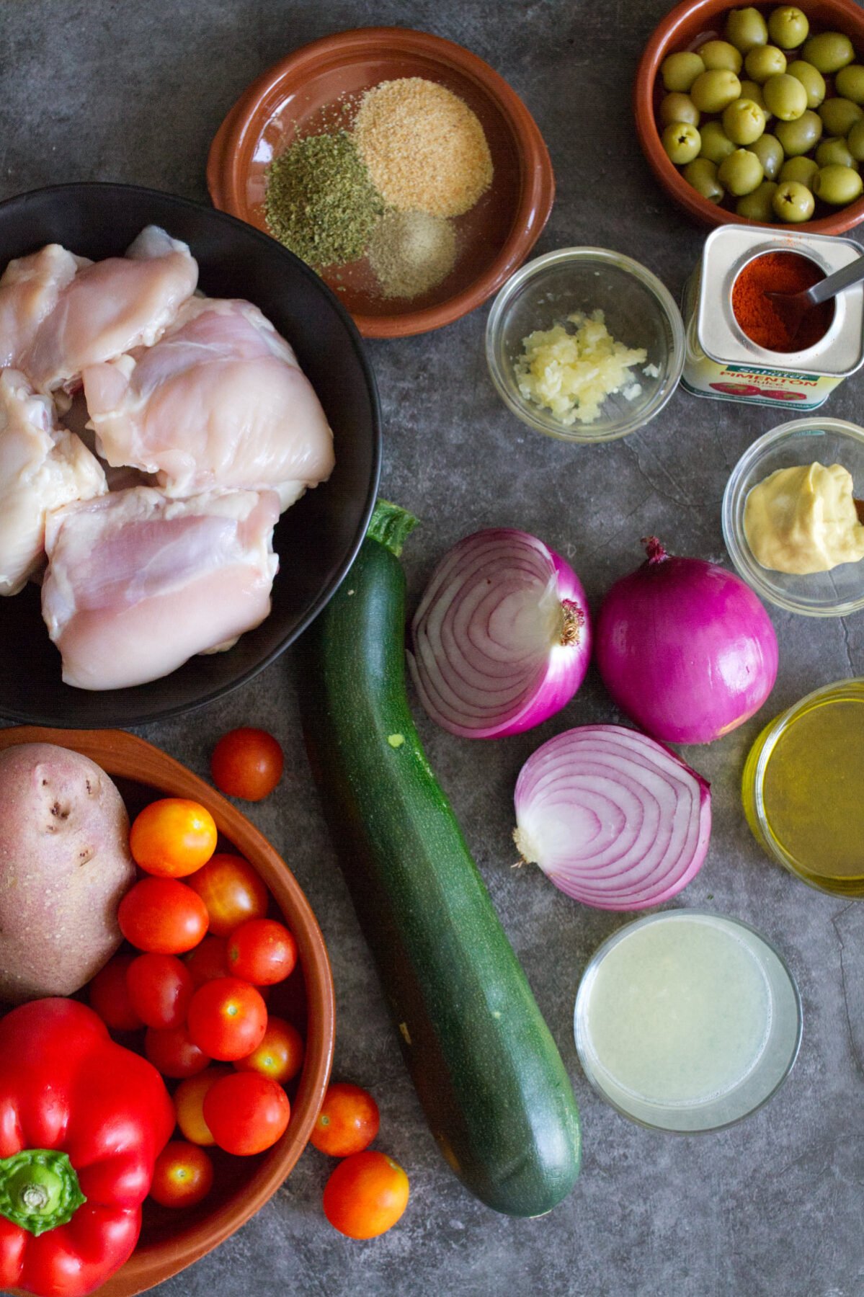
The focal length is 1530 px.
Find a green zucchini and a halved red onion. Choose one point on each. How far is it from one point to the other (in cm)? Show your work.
Green zucchini: pixel (431, 906), depth ≈ 56.0 cm
Halved red onion: pixel (500, 635), depth ≈ 58.1 cm
Difference across the image ≈ 10.2 cm
Depth difference = 58.1 - 56.0 = 2.1 cm
Distance = √(difference across the image² + depth difference²) = √(10.2² + 2.1²) = 10.4 cm
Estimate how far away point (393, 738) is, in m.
0.569
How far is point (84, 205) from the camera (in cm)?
51.6
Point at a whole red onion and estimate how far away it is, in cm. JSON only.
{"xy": [684, 648], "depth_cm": 56.5}
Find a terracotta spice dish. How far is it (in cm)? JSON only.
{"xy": [322, 108], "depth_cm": 58.9}
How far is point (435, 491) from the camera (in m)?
0.602
